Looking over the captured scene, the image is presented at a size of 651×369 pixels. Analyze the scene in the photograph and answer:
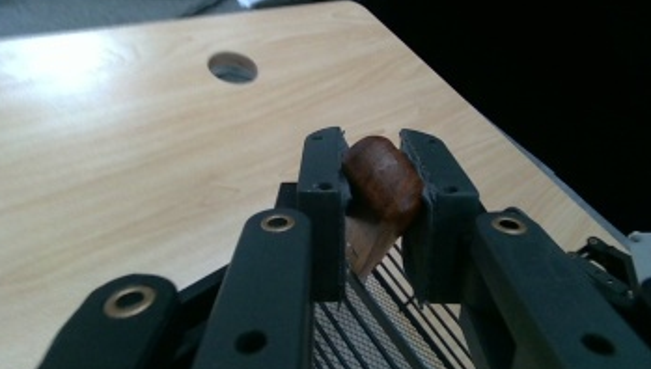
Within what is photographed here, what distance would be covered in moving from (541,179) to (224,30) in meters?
0.391

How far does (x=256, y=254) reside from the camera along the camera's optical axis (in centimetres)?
6.7

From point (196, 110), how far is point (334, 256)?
0.310m

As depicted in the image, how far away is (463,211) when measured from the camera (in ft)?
0.269

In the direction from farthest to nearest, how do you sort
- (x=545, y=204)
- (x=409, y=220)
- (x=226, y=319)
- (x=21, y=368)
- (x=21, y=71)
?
(x=545, y=204) → (x=21, y=71) → (x=21, y=368) → (x=409, y=220) → (x=226, y=319)

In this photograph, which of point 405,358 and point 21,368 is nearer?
point 21,368

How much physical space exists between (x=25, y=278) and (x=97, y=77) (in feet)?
0.601

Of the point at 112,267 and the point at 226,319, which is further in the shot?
the point at 112,267

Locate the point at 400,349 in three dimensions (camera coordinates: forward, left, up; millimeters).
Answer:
(265, -49, -107)

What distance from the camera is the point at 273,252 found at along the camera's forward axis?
2.65 inches

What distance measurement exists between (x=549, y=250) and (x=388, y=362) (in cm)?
21.7

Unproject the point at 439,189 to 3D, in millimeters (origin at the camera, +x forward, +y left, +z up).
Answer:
(83, -24, -1)

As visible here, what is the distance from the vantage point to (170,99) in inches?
14.18

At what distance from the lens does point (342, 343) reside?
258 millimetres

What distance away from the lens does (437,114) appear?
463 mm

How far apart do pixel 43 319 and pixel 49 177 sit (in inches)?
3.94

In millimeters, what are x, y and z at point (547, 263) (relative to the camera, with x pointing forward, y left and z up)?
(63, -36, -13)

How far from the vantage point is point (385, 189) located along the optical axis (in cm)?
8.9

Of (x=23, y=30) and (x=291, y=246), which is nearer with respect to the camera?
(x=291, y=246)

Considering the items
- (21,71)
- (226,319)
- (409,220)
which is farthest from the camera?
(21,71)

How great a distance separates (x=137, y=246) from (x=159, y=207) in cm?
3.3

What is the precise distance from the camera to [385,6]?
58.96 inches

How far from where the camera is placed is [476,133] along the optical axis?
0.461 meters
